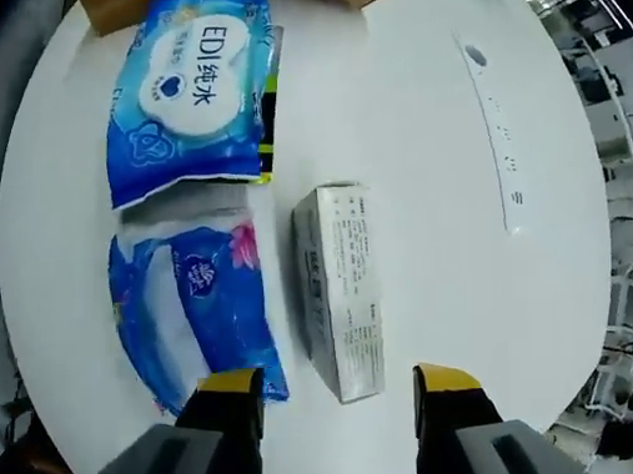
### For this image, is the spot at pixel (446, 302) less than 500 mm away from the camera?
yes

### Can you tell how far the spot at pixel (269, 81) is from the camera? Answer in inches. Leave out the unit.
7.1

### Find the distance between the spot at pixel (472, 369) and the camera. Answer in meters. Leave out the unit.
0.216

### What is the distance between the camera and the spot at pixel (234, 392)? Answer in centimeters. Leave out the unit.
8.1

